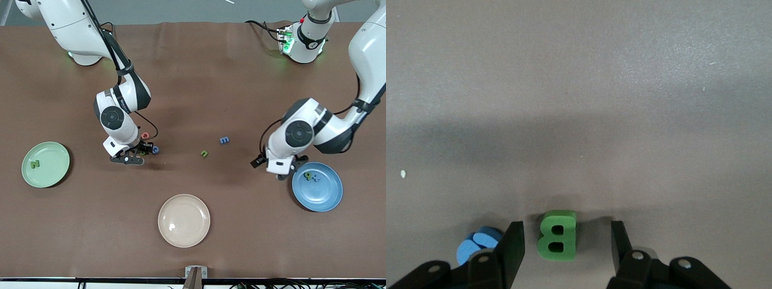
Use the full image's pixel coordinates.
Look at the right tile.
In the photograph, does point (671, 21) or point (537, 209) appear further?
point (537, 209)

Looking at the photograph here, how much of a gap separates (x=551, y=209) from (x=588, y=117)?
2.52 inches

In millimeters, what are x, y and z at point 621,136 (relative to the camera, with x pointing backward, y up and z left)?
(-152, 5, -26)

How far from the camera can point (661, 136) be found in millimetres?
152

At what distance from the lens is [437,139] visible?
15.7 cm

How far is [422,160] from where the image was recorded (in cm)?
16.0

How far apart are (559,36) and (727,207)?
14.9 cm

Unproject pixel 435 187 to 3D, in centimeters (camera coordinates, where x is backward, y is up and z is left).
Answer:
(-16.3, -2.8, 9.3)

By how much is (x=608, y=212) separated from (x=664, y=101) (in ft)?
0.254

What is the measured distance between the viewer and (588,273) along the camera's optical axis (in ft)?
0.555

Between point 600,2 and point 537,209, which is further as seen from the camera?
point 537,209

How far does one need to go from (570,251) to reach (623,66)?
118 millimetres

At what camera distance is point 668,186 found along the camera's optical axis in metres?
0.157

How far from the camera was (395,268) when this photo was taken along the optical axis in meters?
0.174

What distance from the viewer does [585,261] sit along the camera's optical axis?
0.168 metres

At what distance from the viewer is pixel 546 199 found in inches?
6.35
